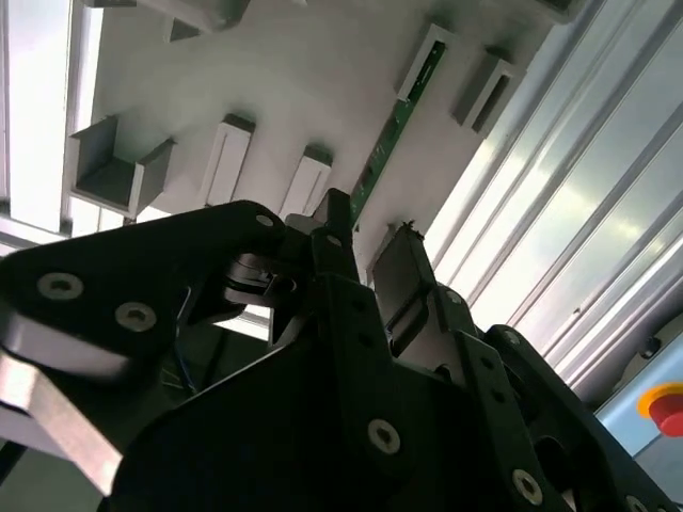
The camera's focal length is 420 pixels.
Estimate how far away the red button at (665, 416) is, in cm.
28.0
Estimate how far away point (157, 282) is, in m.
0.076
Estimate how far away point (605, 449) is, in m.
0.087
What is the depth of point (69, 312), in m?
0.063
